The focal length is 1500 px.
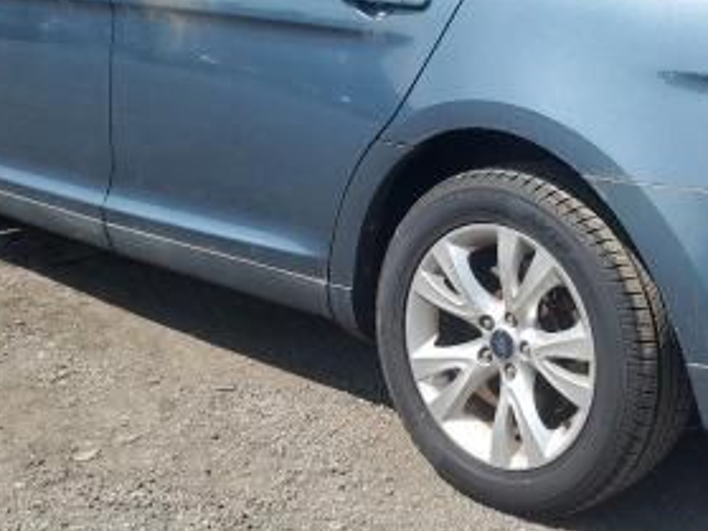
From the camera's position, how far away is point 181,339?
4.38 m

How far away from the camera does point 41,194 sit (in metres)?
4.35

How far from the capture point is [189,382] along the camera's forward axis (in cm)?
405

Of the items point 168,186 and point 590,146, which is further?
point 168,186

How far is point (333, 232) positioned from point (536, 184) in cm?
61

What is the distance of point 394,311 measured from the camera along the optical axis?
3.40m

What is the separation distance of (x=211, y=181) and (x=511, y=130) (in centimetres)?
100

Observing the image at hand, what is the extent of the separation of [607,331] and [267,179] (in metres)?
1.04

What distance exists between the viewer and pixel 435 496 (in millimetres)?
3374

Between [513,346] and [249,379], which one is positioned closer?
[513,346]

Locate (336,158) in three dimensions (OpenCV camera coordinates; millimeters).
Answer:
(-40, -244, 3451)

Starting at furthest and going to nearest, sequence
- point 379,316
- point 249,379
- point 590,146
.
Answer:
point 249,379 → point 379,316 → point 590,146

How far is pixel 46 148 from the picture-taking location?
432 cm

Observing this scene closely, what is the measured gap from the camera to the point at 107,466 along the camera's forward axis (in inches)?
140

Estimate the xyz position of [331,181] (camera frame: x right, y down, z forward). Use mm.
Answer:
(-51, -193, 3475)

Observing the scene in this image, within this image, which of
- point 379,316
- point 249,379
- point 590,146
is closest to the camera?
point 590,146

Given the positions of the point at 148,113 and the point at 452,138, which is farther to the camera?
the point at 148,113

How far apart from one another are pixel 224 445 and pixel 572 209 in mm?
1116

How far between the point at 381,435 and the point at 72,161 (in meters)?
1.21

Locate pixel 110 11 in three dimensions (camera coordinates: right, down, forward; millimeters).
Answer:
(-633, -666, 4007)

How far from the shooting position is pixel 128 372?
4120 mm

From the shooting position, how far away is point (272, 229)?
3675mm

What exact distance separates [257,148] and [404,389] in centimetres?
70
